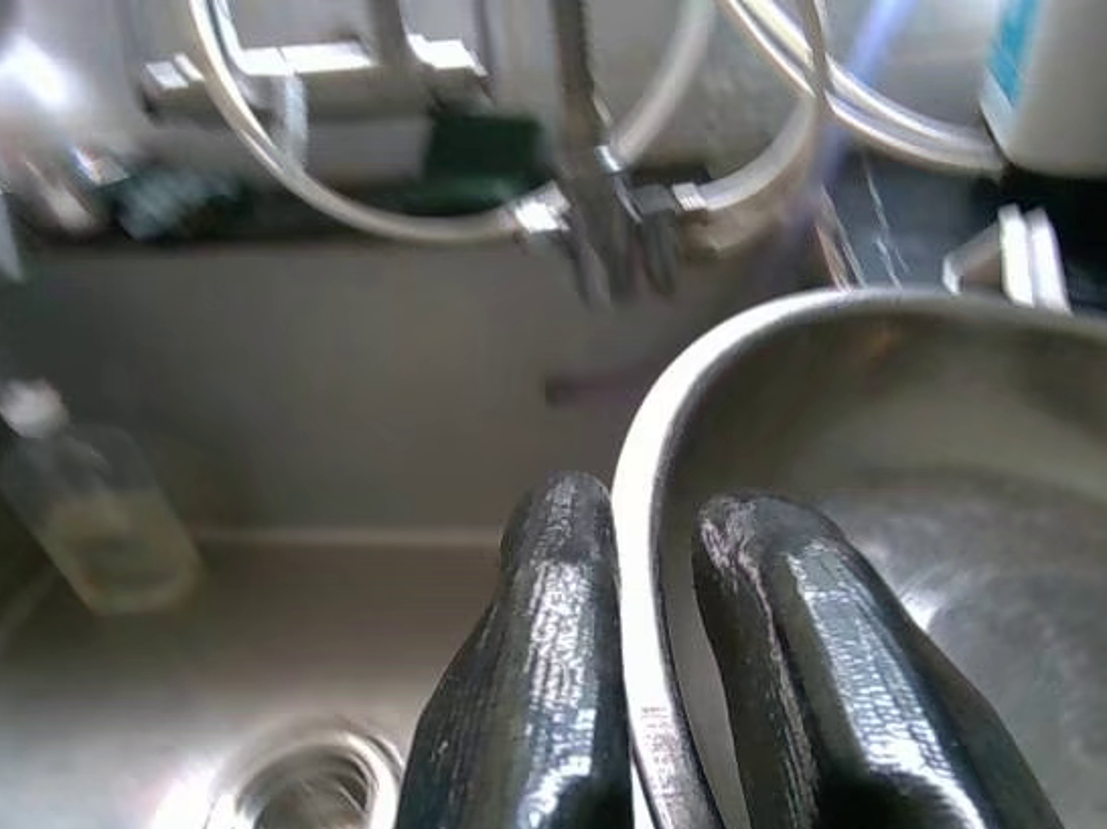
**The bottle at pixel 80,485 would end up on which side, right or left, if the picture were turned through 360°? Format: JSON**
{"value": "left"}

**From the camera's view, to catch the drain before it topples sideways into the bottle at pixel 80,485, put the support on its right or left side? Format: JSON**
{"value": "left"}

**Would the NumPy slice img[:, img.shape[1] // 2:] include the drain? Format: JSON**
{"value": "no"}

